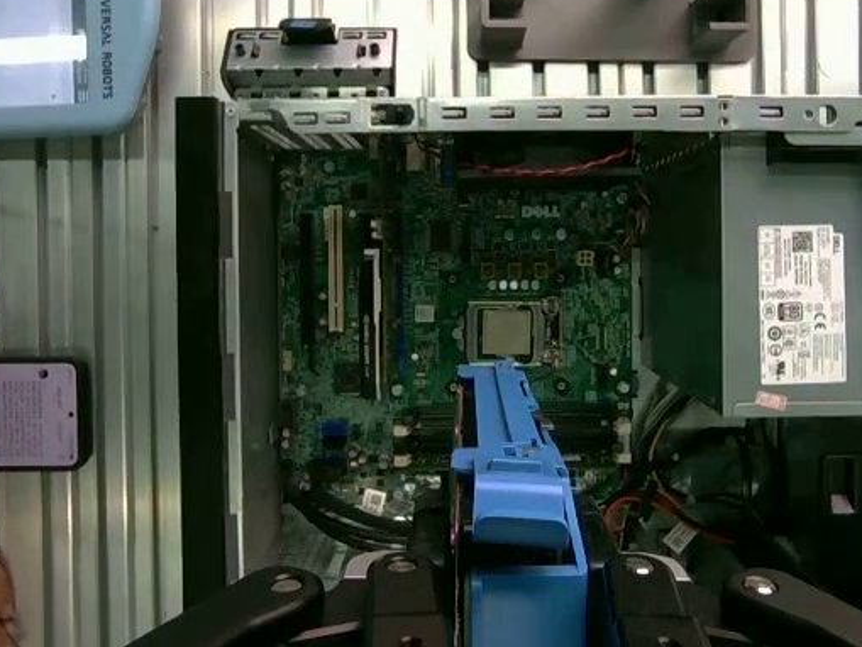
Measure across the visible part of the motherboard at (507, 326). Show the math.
Physical span ≈ 24.4 cm
Opposite edges: (281, 326), (635, 326)
Span in pixels = 635 - 281 = 354 px
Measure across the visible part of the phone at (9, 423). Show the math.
Physical span ≈ 7.7 cm
Opposite edges: (9, 359), (9, 470)
Span in pixels = 470 - 359 = 111 px
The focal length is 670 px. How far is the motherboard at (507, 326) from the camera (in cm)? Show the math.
Depth = focal length · physical span / span in pixels = 670 · 24.4 / 354 = 46.2 cm
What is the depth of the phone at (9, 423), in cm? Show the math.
Depth = focal length · physical span / span in pixels = 670 · 7.7 / 111 = 46.5 cm
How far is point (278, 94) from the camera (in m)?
0.35
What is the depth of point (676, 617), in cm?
9.5
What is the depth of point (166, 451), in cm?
47.7
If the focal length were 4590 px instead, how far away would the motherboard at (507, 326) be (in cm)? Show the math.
Depth = focal length · physical span / span in pixels = 4590 · 24.4 / 354 = 316.4 cm
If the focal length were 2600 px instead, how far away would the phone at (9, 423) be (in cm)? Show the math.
Depth = focal length · physical span / span in pixels = 2600 · 7.7 / 111 = 180.4 cm
